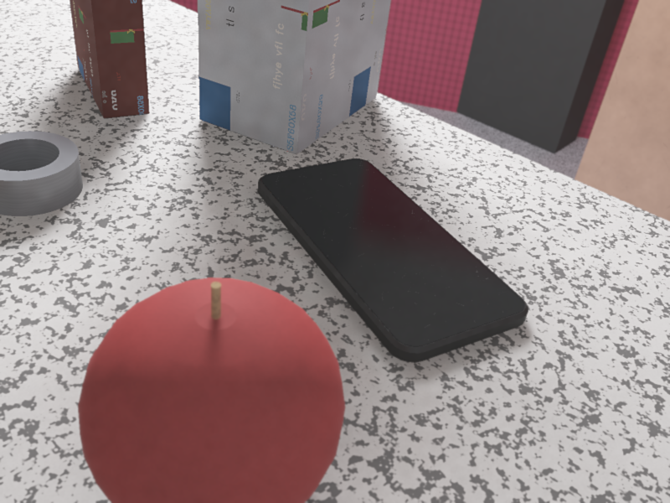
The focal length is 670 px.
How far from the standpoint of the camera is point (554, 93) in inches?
93.82

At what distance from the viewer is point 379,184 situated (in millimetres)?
352

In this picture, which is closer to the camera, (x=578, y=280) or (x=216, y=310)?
(x=216, y=310)

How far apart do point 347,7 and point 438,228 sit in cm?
14.2

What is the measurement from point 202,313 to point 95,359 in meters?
0.031

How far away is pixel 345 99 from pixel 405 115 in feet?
0.164

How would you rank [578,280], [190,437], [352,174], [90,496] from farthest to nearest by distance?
1. [352,174]
2. [578,280]
3. [90,496]
4. [190,437]

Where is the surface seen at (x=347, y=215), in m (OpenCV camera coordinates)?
(0.006, -0.017, 0.324)

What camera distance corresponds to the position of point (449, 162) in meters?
0.399

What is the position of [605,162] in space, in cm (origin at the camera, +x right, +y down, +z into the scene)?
(62.3, -20.5, 154.0)

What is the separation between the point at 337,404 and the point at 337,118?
26.9 centimetres

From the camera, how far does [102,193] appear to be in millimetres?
333

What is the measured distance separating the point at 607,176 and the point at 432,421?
4.794 ft

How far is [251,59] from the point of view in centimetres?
36.8

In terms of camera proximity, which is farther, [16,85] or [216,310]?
[16,85]

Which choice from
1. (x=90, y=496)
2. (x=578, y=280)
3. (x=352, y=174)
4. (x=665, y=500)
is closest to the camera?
(x=90, y=496)

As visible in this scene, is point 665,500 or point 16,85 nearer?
point 665,500

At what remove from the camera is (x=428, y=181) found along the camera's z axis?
1.237 feet

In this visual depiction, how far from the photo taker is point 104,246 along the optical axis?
29.9cm

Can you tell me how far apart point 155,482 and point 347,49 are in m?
0.299

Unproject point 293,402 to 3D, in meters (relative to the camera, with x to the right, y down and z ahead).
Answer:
(-0.010, 0.037, 0.164)

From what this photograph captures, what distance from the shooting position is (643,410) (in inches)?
9.93

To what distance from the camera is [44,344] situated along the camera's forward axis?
0.248m
